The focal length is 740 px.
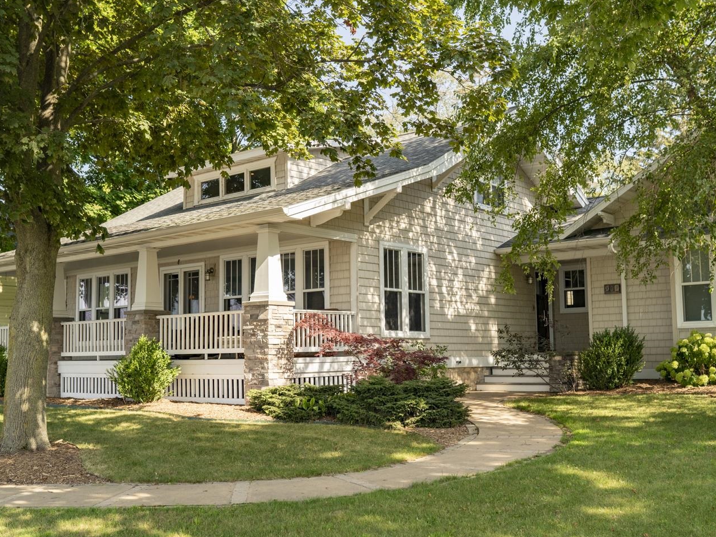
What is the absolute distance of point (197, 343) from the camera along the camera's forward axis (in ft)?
45.1

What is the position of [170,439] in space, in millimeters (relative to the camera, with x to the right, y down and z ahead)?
(-2351, 2143, 9263)

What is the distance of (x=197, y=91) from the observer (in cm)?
769

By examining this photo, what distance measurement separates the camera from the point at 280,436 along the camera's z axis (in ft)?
30.6

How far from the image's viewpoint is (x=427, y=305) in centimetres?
1577

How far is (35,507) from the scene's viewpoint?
6.17 meters

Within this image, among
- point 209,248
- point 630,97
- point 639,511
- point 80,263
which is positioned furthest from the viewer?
point 80,263

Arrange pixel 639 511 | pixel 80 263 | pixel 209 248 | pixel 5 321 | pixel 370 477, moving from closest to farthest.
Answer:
pixel 639 511
pixel 370 477
pixel 209 248
pixel 80 263
pixel 5 321

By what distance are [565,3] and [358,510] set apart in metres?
6.02

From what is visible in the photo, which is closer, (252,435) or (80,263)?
(252,435)

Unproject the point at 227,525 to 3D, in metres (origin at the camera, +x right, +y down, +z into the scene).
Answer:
(-0.96, 1.90, 5.46)

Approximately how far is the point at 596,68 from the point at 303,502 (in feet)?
25.3

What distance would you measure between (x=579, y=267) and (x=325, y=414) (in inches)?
339

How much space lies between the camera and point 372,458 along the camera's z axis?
814 cm

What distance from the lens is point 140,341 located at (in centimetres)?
1359

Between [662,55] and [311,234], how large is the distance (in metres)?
6.35

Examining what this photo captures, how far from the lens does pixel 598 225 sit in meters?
16.3

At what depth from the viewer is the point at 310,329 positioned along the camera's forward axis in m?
13.0

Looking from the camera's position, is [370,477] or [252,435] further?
[252,435]

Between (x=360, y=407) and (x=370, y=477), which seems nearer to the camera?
(x=370, y=477)

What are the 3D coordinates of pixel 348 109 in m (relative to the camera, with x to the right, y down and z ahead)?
(-0.11, -1.86, 8.63)

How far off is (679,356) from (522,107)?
5748mm

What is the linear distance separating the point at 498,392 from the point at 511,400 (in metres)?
2.21
